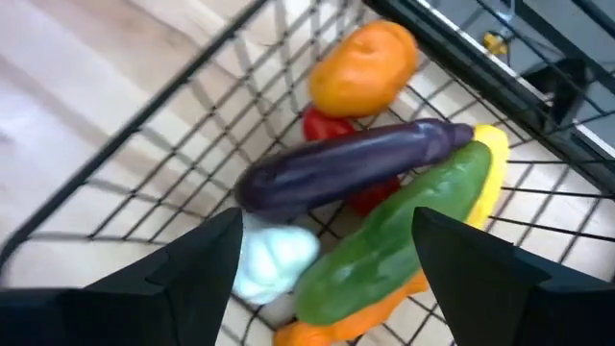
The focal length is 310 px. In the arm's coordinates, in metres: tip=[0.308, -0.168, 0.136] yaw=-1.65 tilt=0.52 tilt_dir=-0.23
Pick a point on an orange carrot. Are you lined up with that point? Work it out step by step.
Orange carrot: pixel (317, 331)
Going straight down, the gripper lands at: (303, 221)
Error right in the image ≈ 0.007 m
Error up in the image ≈ -0.073 m
Image right, in the arm's axes = (cos(yaw), sin(yaw)) = (cos(-1.65), sin(-1.65)) = (-0.079, -0.997)
Image up, in the arm's axes = (-sin(yaw), cos(yaw)) = (0.997, -0.079)
Move = error right × image right + error up × image up = 0.007 × (-0.079, -0.997) + (-0.073) × (0.997, -0.079) = (-0.073, -0.001) m
New position = tip + move = (0.308, -0.168) + (-0.073, -0.001) = (0.235, -0.169) m
Distance to move = √((-0.073)² + (-0.001)²) = 0.073 m
Lined up (within 0.02 m)? 0.073 ≥ 0.02, so no
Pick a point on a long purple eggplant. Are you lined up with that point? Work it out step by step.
Long purple eggplant: pixel (356, 165)
Going straight down, the gripper lands at: (303, 221)
Error right in the image ≈ 0.028 m
Error up in the image ≈ 0.035 m
Image right, in the arm's axes = (cos(yaw), sin(yaw)) = (cos(-1.65), sin(-1.65)) = (-0.079, -0.997)
Image up, in the arm's axes = (-sin(yaw), cos(yaw)) = (0.997, -0.079)
Move = error right × image right + error up × image up = 0.028 × (-0.079, -0.997) + 0.035 × (0.997, -0.079) = (0.033, -0.031) m
New position = tip + move = (0.308, -0.168) + (0.033, -0.031) = (0.341, -0.199) m
Distance to move = √(0.033² + (-0.031)²) = 0.045 m
Lined up (within 0.02 m)? 0.045 ≥ 0.02, so no
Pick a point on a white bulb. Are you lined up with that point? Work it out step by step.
White bulb: pixel (274, 259)
Going straight down, the gripper lands at: (303, 221)
Error right in the image ≈ -0.022 m
Error up in the image ≈ -0.023 m
Image right, in the arm's axes = (cos(yaw), sin(yaw)) = (cos(-1.65), sin(-1.65)) = (-0.079, -0.997)
Image up, in the arm's axes = (-sin(yaw), cos(yaw)) = (0.997, -0.079)
Move = error right × image right + error up × image up = -0.022 × (-0.079, -0.997) + (-0.023) × (0.997, -0.079) = (-0.021, 0.024) m
New position = tip + move = (0.308, -0.168) + (-0.021, 0.024) = (0.287, -0.144) m
Distance to move = √((-0.021)² + 0.024²) = 0.032 m
Lined up (within 0.02 m)? 0.032 ≥ 0.02, so no
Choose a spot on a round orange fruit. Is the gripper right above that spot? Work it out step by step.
Round orange fruit: pixel (365, 70)
Going straight down, the gripper lands at: (303, 221)
Error right in the image ≈ 0.036 m
Error up in the image ≈ 0.099 m
Image right, in the arm's axes = (cos(yaw), sin(yaw)) = (cos(-1.65), sin(-1.65)) = (-0.079, -0.997)
Image up, in the arm's axes = (-sin(yaw), cos(yaw)) = (0.997, -0.079)
Move = error right × image right + error up × image up = 0.036 × (-0.079, -0.997) + 0.099 × (0.997, -0.079) = (0.096, -0.044) m
New position = tip + move = (0.308, -0.168) + (0.096, -0.044) = (0.404, -0.212) m
Distance to move = √(0.096² + (-0.044)²) = 0.106 m
Lined up (within 0.02 m)? 0.106 ≥ 0.02, so no
